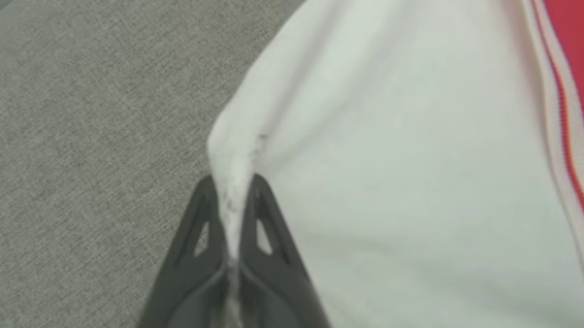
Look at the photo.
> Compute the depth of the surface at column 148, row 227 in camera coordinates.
Depth: 18.6 centimetres.
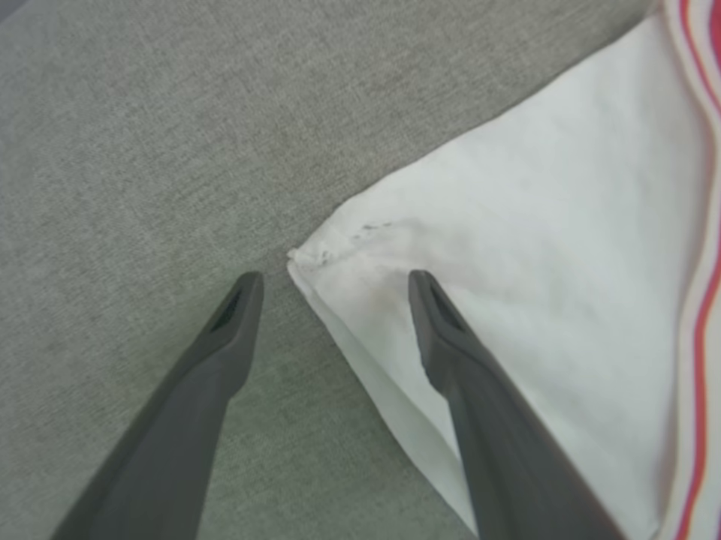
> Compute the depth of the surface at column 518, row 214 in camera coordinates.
Depth: 11.4 centimetres.
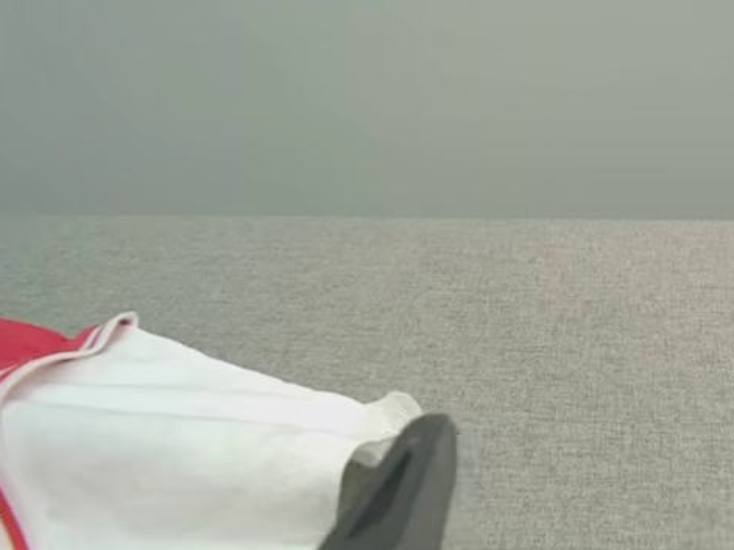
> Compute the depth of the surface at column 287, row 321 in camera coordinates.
Depth: 30.5 centimetres.
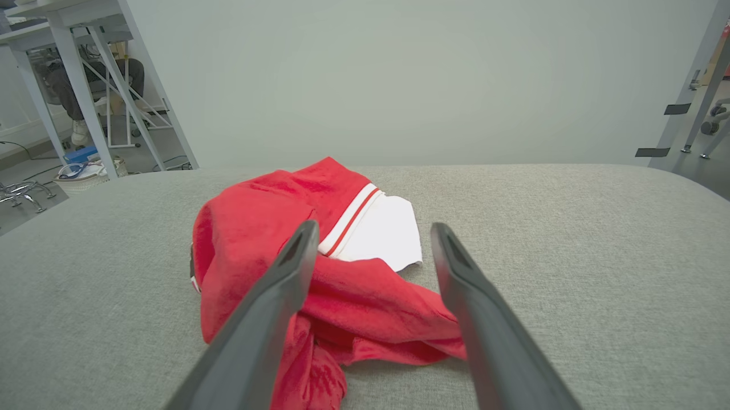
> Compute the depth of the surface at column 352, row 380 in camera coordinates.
Depth: 18.4 centimetres.
